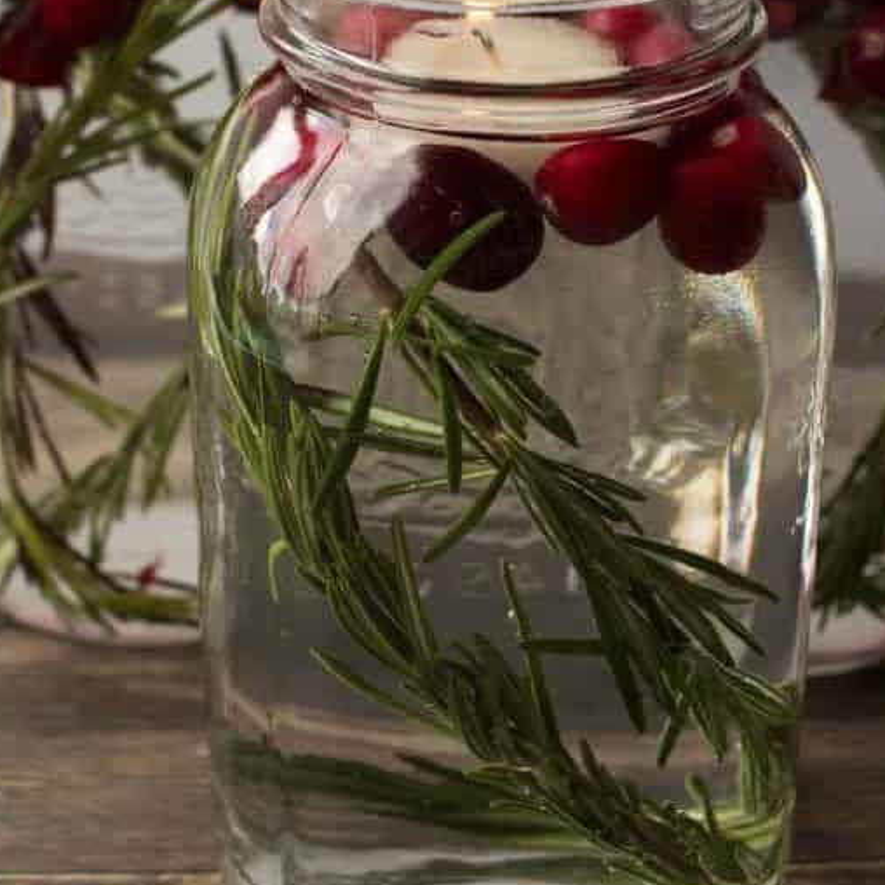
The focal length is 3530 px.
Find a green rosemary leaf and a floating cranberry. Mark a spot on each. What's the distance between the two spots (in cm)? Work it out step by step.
Green rosemary leaf: pixel (354, 418), depth ~ 49.8 cm
Floating cranberry: pixel (459, 208), depth ~ 49.6 cm
Gap across the image ~ 3.3 cm
Depth gap = 49.8 - 49.6 = 0.2 cm
Total distance = sqrt(gap across the image**2 + depth gap**2) = sqrt(3.3**2 + 0.2**2) = 3.3 cm
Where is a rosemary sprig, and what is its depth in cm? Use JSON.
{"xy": [474, 673], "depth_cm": 51.2}
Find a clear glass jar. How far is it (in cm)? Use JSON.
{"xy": [77, 128], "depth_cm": 60.9}
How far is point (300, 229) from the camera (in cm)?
50.9
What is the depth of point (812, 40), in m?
0.593
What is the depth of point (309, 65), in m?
0.511
